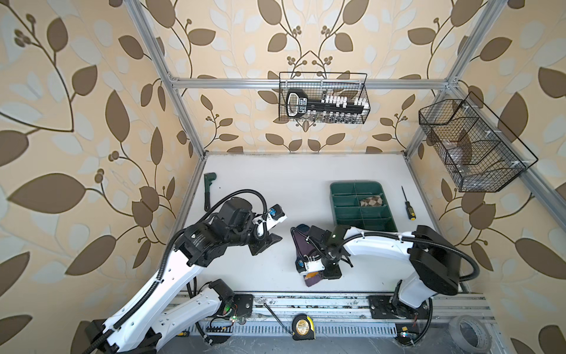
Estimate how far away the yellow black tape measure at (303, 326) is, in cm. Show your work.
Edges: (292, 327), (314, 325)
Real span: about 7.1 cm
Apparent span = sqrt((314 - 292)^2 + (327 - 325)^2) = 22 px
Focal length: about 220 px
Depth = focal length * real span / apparent span = 220 * 7.1 / 22 = 71.0 cm
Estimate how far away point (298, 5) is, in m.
0.740
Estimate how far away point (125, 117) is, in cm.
72.1
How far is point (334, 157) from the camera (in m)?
1.211
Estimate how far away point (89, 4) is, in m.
0.655
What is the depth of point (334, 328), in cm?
71.4
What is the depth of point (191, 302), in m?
0.575
